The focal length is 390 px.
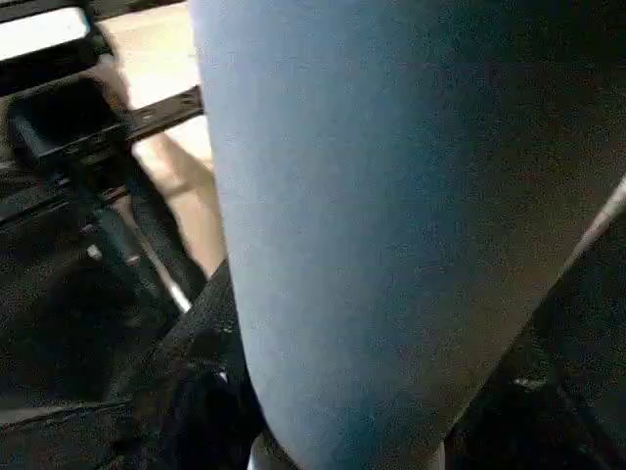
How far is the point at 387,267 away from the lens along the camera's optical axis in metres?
0.05

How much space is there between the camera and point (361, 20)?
34 millimetres

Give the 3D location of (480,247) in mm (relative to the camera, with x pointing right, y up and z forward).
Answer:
(19, -1, 45)

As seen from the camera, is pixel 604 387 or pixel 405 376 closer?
pixel 405 376

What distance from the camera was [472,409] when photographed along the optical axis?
0.242 ft

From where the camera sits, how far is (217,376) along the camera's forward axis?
6.8 centimetres

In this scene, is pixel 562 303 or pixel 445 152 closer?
pixel 445 152

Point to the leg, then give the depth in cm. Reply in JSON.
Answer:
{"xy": [390, 224], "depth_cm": 4.4}

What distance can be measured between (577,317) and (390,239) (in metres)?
0.17

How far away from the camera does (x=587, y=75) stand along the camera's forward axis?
3.5 centimetres

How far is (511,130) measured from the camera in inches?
1.46

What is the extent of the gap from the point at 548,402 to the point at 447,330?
0.094 ft

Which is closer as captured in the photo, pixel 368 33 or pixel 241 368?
pixel 368 33

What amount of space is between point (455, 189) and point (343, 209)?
0.01 m

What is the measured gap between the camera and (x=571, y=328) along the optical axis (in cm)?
16.7

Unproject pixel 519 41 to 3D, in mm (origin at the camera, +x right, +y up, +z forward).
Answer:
(18, 17, 33)

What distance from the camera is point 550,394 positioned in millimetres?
66

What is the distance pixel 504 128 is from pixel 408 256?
1.7 centimetres
